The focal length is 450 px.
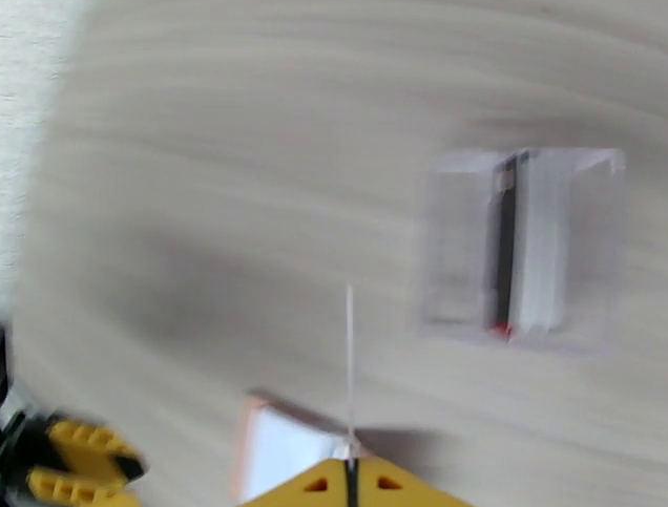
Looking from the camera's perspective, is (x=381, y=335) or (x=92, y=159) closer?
(x=381, y=335)

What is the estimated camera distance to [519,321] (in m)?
0.193

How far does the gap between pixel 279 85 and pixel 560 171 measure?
9.10 inches

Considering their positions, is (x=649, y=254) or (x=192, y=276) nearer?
(x=649, y=254)

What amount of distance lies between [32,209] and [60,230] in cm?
10.1

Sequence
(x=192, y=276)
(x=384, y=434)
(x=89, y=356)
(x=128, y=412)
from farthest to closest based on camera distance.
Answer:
(x=89, y=356)
(x=128, y=412)
(x=192, y=276)
(x=384, y=434)

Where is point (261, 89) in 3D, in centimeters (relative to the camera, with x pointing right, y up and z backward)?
(-6.1, 13.3, -34.1)

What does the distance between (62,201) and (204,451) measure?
1.113 ft

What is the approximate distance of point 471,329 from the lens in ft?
0.871

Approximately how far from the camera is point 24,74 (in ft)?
1.655

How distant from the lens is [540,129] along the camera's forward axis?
0.253 metres

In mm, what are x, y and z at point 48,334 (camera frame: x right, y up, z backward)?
(-364, -99, -462)

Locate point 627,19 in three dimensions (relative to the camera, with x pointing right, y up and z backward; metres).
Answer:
(0.206, 0.170, -0.225)

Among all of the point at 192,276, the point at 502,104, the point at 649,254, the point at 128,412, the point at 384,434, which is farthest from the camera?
the point at 128,412

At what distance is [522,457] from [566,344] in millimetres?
79

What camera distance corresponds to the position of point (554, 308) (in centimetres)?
18.7

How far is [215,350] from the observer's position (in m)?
0.346

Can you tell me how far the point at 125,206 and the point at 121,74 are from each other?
0.532ft

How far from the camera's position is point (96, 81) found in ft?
1.473

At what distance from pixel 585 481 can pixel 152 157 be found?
445 mm

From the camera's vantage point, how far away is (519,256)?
19.3cm

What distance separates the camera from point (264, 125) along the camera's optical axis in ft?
1.107
